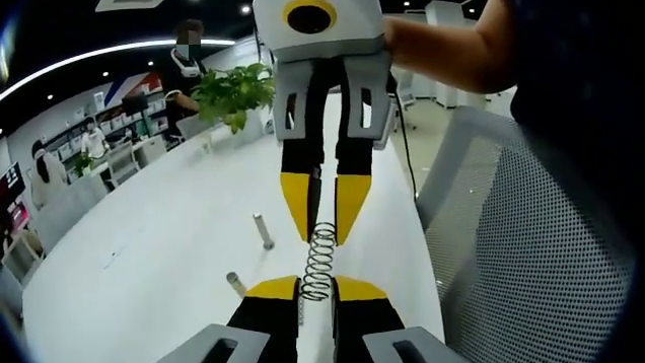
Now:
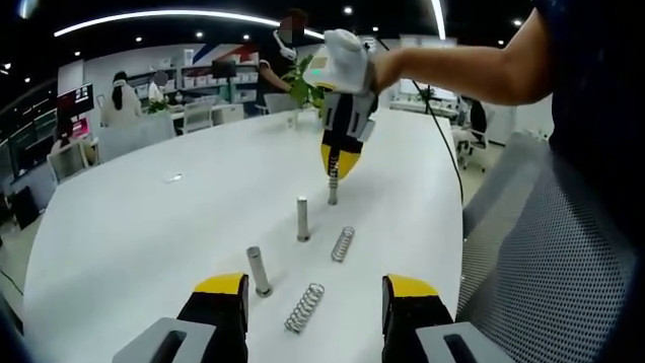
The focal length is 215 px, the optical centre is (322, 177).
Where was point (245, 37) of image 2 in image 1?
[150, 63]
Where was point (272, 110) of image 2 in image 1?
[187, 136]
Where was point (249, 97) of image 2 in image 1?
[166, 125]
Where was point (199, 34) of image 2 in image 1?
[105, 74]
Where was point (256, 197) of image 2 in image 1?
[189, 261]
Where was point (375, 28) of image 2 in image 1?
hidden
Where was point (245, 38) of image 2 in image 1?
[150, 64]
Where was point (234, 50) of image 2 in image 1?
[142, 80]
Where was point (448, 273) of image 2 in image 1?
[420, 291]
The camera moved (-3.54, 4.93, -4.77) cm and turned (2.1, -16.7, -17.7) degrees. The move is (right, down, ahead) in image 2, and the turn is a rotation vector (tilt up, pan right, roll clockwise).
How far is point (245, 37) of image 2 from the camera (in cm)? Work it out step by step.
Match in image 1: (150, 63)
Lens distortion: too large to triangulate
Estimated depth ≈ 409.2 cm
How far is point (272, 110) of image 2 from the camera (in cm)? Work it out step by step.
Match in image 1: (187, 136)
Lens distortion: too large to triangulate
Estimated depth ≈ 139.8 cm
